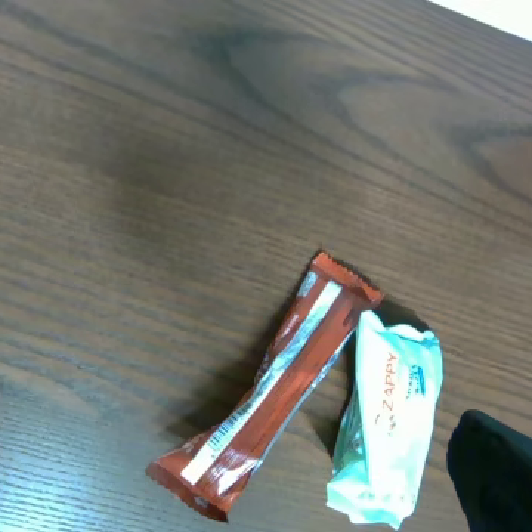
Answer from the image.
**Question:** Estimate the distance from the fingertips to the packet located at (204, 472). A rough figure will do.
**Answer:** About 18 cm.

